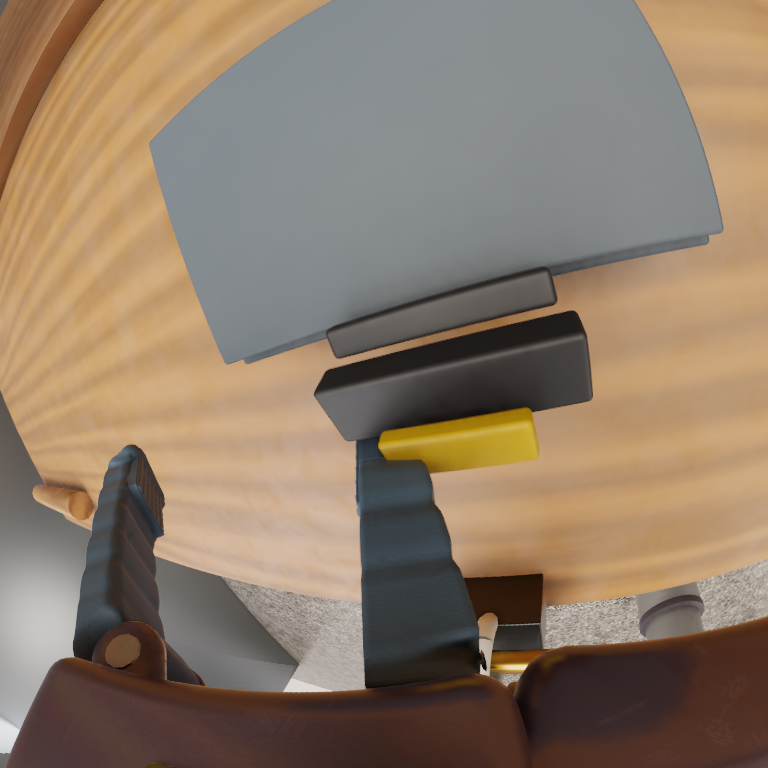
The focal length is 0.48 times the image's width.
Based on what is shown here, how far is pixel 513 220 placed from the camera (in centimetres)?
10.4

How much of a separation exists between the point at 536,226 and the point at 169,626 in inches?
107.34

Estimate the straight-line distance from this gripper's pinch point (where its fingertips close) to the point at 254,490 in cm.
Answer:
18.8

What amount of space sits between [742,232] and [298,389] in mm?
302

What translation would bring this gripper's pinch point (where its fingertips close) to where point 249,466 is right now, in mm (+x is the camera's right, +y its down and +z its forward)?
(-109, 53, 117)

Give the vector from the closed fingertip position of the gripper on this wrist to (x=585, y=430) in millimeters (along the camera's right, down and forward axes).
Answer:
(133, 7, 3)

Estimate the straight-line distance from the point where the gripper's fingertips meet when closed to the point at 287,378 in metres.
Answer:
0.09

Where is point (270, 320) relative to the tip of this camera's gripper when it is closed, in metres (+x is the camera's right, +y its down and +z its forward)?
(-0.036, -0.048, -0.043)

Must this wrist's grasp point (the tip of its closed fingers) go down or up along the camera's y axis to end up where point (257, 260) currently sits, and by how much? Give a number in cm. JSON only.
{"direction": "up", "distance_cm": 7.3}

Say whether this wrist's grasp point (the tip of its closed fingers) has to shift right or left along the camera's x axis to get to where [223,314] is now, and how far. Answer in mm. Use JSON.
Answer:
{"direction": "left", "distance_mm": 63}

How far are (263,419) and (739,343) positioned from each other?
0.34 metres

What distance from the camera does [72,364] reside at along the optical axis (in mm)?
387

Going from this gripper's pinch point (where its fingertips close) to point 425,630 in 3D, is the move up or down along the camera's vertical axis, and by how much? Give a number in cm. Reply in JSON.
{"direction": "down", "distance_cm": 2.4}

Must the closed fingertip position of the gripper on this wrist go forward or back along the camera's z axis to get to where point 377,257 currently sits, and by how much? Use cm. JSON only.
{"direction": "back", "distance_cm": 6.9}

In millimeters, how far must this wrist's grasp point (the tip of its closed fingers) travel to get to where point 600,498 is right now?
168

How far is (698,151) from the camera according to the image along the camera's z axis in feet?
0.23

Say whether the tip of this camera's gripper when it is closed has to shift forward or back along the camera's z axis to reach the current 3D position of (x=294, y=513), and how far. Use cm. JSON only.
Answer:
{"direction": "forward", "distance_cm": 12.2}

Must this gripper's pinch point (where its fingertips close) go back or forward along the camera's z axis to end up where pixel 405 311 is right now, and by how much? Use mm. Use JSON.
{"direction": "back", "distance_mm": 76}

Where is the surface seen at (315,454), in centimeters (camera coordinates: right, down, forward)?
(-5.3, 5.4, 27.3)

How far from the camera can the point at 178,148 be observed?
0.421 feet
